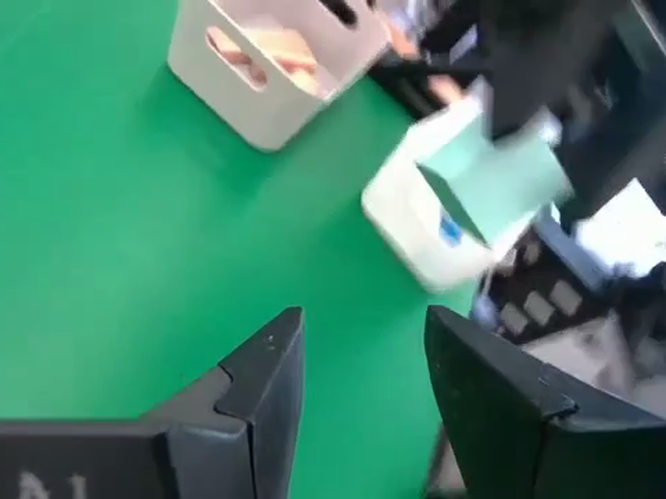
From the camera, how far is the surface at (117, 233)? 28.2 cm, roughly.
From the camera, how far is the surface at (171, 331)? 27.2 cm, roughly.
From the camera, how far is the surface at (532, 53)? 12.0 cm, roughly.
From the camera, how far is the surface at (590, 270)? 62.1 cm, roughly.
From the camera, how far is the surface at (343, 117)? 48.3 cm, roughly.
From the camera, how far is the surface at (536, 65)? 11.9 cm, roughly.
